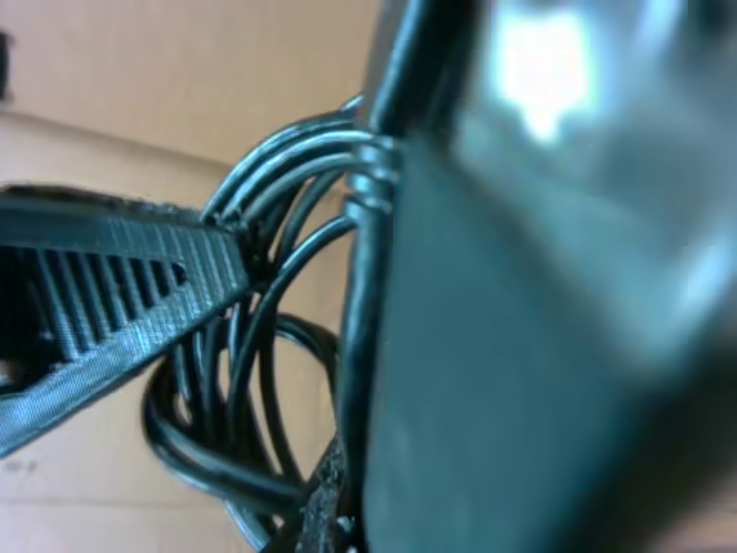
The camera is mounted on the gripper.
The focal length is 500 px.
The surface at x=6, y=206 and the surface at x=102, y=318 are 32 mm apart.
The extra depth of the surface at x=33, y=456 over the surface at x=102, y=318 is 628 mm.
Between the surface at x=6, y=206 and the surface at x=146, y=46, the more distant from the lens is the surface at x=146, y=46.
